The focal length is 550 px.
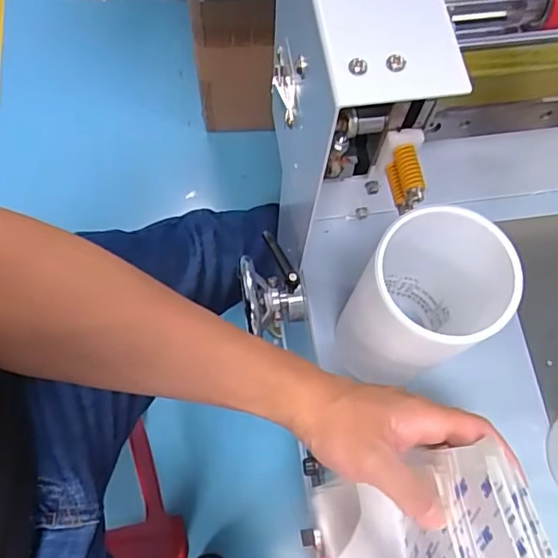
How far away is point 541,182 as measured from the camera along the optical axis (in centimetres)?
53.4

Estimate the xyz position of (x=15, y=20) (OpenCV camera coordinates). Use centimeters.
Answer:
(-65.5, -64.2, 135.8)

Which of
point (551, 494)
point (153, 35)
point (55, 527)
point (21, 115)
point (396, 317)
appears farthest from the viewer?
point (21, 115)

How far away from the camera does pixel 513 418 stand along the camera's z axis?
0.469 meters

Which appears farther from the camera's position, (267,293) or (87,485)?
(267,293)

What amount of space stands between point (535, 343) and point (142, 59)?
114.4cm

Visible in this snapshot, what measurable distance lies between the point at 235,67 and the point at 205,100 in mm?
129

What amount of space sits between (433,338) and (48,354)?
0.221m

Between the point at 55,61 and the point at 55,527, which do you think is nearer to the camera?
the point at 55,527

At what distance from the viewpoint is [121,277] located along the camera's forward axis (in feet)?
1.058

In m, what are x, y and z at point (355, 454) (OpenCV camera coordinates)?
(0.044, 0.102, 0.317)

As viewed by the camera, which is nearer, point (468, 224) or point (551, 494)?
point (468, 224)

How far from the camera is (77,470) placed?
1.352 feet

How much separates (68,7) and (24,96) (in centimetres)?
25.8

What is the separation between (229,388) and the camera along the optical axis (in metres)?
0.337

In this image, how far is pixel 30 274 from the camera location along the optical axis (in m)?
0.295

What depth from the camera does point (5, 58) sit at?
1.387 m

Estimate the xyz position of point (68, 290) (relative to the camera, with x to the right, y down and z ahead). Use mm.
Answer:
(-117, 6, 304)

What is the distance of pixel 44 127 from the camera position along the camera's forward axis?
1450 millimetres

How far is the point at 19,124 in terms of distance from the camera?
1.448 metres

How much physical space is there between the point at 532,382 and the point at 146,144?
1.104 metres

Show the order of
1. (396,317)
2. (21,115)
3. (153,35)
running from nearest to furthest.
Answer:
(396,317)
(153,35)
(21,115)

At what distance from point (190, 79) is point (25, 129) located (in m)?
0.558
